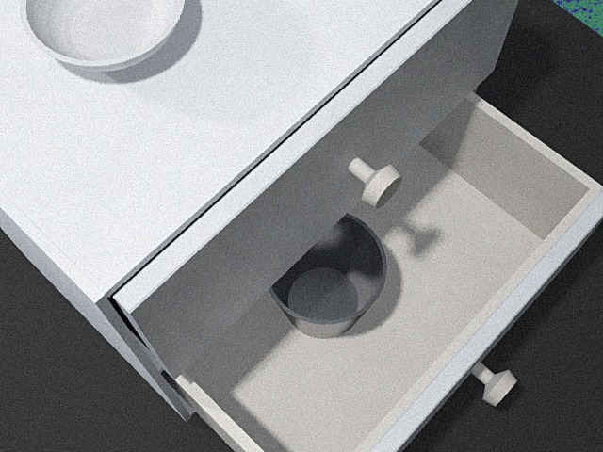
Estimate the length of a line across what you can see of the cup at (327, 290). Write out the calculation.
Physical size ≈ 8.9 cm
Edge pixels: (293, 324), (379, 239)
Apparent size = sqrt((379 - 293)^2 + (324 - 239)^2) = 121 px
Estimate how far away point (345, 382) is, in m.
0.61
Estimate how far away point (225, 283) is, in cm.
42.7
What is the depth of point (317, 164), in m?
0.41
